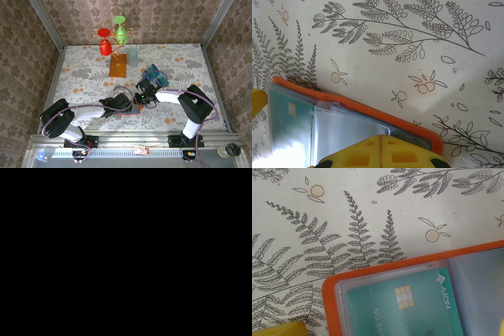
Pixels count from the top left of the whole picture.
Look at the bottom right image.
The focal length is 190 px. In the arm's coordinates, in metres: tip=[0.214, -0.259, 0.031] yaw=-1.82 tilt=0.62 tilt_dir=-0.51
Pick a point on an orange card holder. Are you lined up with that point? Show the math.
Orange card holder: at (330, 327)
Spot straight below the gripper: (401, 326)
Gap right in the image ≈ -0.036 m
Gap up in the image ≈ 0.000 m
Image right, in the arm's axes = (cos(yaw), sin(yaw)) = (cos(-1.82), sin(-1.82)) = (-0.247, -0.969)
Image up, in the arm's axes = (-sin(yaw), cos(yaw)) = (0.969, -0.247)
Move = gap right × image right + gap up × image up = -0.036 × (-0.247, -0.969) + 0.000 × (0.969, -0.247) = (0.009, 0.035) m
Goal = tip + move = (0.214, -0.259) + (0.009, 0.035) = (0.223, -0.224) m
Length of the move = √(0.009² + 0.035²) = 0.036 m
Lined up (within 0.02 m)? 0.036 ≥ 0.02, so no
